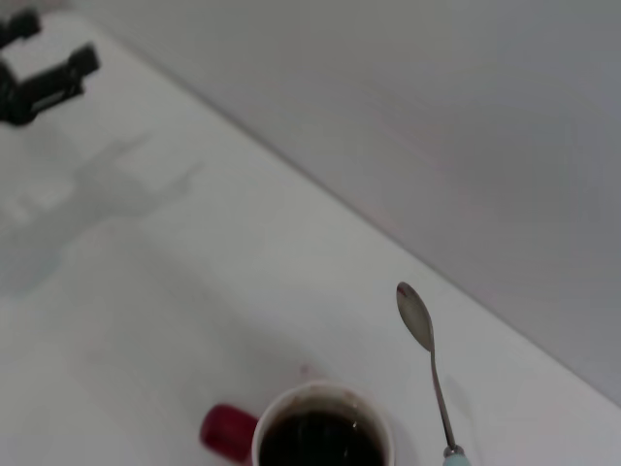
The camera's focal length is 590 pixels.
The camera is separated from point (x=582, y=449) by 41.8 cm.
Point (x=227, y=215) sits 53.4 cm from the camera.
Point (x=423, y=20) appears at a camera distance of 34.9 cm.
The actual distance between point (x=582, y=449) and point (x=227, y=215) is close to 33.8 cm.
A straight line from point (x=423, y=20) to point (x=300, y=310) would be 23.8 cm long.
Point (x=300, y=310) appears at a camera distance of 47.4 cm.
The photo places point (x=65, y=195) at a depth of 53.5 cm.
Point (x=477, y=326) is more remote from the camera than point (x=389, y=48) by 9.5 cm.
